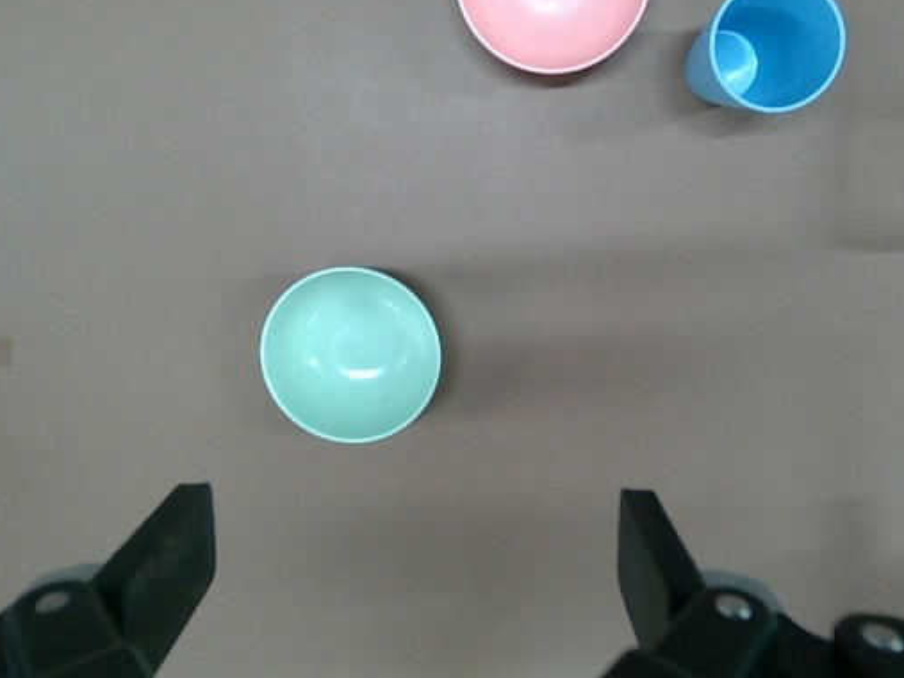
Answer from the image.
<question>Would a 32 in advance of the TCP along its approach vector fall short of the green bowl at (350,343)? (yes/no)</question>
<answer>No.</answer>
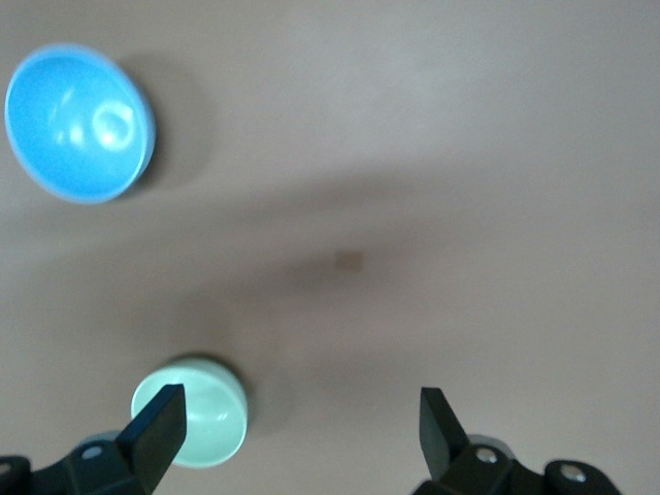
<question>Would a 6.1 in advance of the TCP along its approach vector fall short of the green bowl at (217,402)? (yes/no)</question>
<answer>Yes.</answer>
